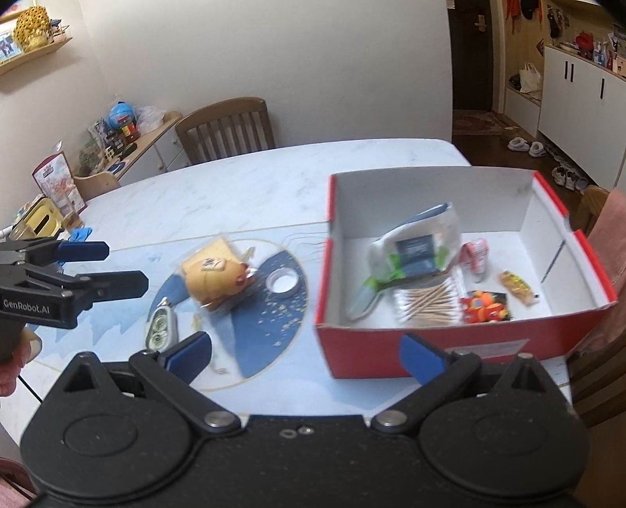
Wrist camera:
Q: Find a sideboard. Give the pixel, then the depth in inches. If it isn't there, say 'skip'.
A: 144,168, 37.5 inches
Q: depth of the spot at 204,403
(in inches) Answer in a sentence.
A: The camera sees the spot at 204,403 at a depth of 2.4 inches.
